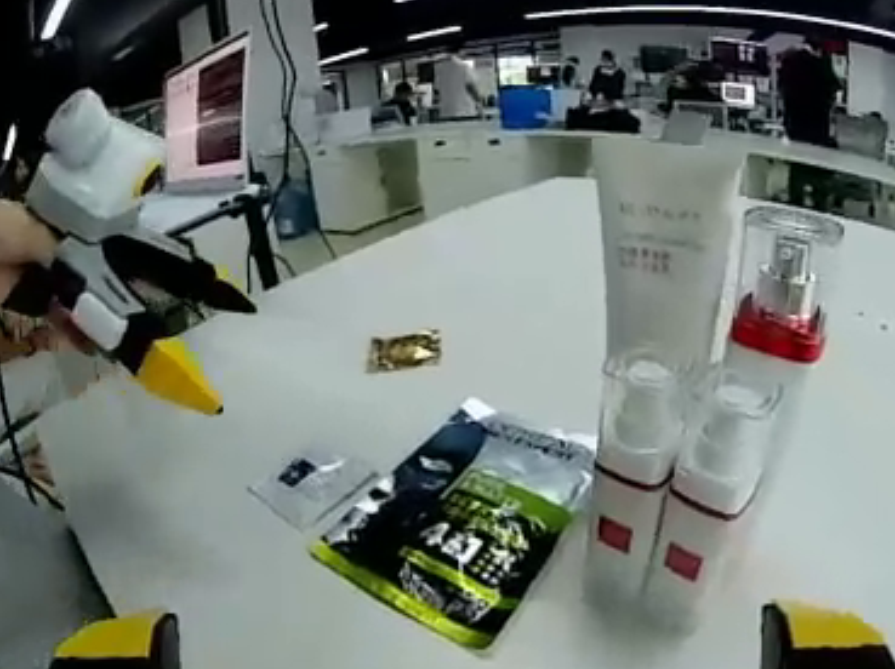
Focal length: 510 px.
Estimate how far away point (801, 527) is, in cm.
23.4
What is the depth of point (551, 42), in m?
4.931
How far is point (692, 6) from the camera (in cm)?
402.6
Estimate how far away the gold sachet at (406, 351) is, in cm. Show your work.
Physical size ≈ 6.6 cm
Endpoints: (367, 357), (439, 347)
Apparent size = sqrt((439 - 367)^2 + (357 - 347)^2) = 73 px
Depth = focal length * physical size / apparent size = 510 * 6.6 / 73 = 46.1 cm
